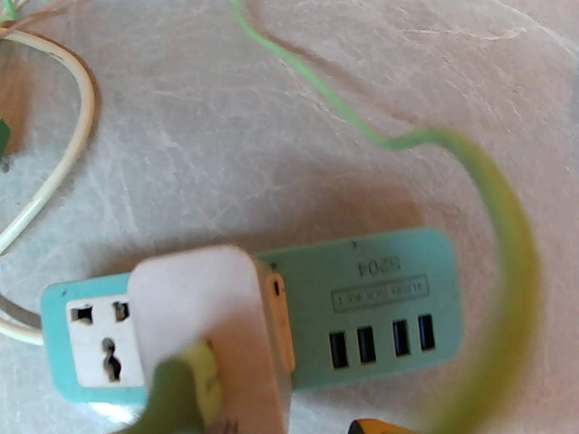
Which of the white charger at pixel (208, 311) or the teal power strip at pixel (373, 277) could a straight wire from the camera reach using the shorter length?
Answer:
The white charger.
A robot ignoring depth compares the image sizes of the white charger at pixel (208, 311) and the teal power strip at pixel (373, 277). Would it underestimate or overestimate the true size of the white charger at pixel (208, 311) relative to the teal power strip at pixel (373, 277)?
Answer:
Overestimate.
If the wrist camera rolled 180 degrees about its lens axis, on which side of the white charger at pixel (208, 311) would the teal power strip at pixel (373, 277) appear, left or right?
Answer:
Left.
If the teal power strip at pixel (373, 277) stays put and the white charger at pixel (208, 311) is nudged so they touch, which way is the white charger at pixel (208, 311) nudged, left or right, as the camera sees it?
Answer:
Right.
